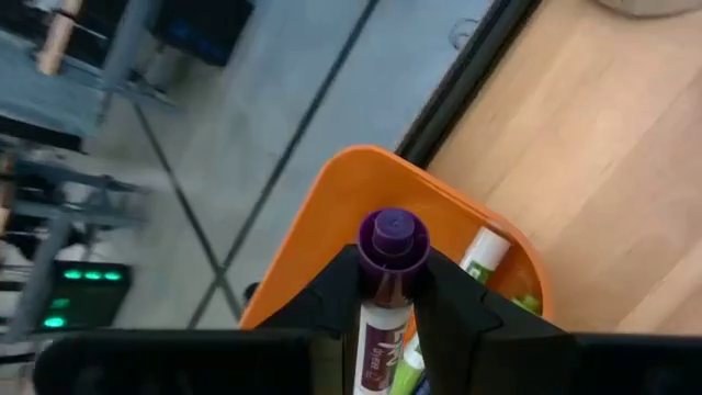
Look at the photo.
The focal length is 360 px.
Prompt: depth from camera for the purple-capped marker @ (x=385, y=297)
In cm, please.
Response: The depth is 8.9 cm.

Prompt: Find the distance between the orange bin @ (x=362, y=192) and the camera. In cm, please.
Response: Maybe 22.3 cm.

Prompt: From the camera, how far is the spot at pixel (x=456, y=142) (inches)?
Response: Somewhere near 9.9 in.

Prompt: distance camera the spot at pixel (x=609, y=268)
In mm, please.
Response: Roughly 180 mm from the viewpoint.

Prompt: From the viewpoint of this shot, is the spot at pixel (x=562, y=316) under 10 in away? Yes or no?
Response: yes

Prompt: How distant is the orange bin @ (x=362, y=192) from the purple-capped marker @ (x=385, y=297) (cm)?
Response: ~13.7 cm

